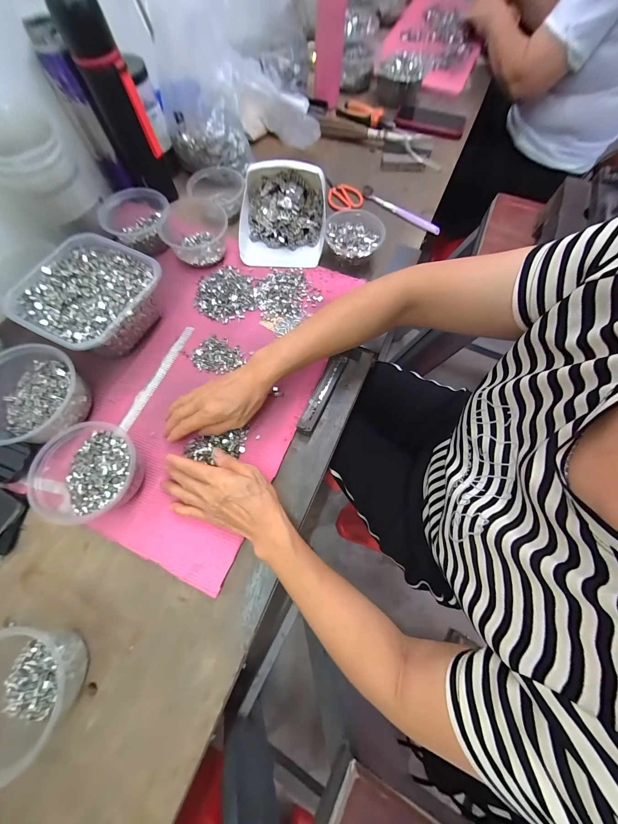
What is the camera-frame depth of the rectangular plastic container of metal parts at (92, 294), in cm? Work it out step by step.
Edge pixels: (3, 304), (160, 305)
Physical size across the view ~ 24.3 cm
Size in pixels = sqrt((160 - 3)**2 + (305 - 304)**2) = 157 px
Focal length ~ 270 px
Distance = focal length * physical size / size in pixels = 270 * 24.3 / 157 = 41.8 cm
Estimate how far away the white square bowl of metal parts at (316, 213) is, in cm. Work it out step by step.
Edge pixels: (282, 159), (282, 268)
Physical size across the view ~ 19.6 cm
Size in pixels = 268 - 159 = 109 px
Distance = focal length * physical size / size in pixels = 270 * 19.6 / 109 = 48.6 cm
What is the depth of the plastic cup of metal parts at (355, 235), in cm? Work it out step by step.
Edge pixels: (325, 235), (385, 235)
Physical size across the view ~ 11.1 cm
Size in pixels = 385 - 325 = 60 px
Distance = focal length * physical size / size in pixels = 270 * 11.1 / 60 = 50.0 cm
